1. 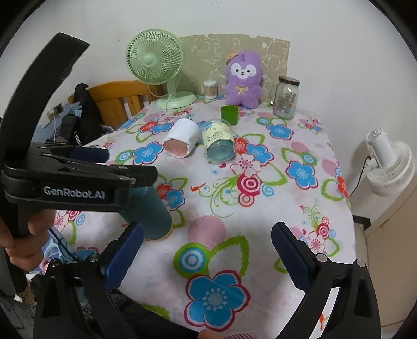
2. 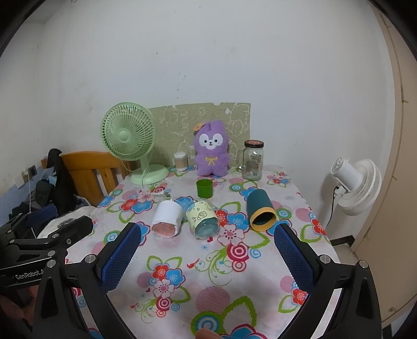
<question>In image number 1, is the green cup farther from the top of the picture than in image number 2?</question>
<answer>no</answer>
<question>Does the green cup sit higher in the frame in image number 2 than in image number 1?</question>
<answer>no</answer>
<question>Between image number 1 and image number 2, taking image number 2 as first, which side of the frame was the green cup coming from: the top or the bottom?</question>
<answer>the bottom</answer>
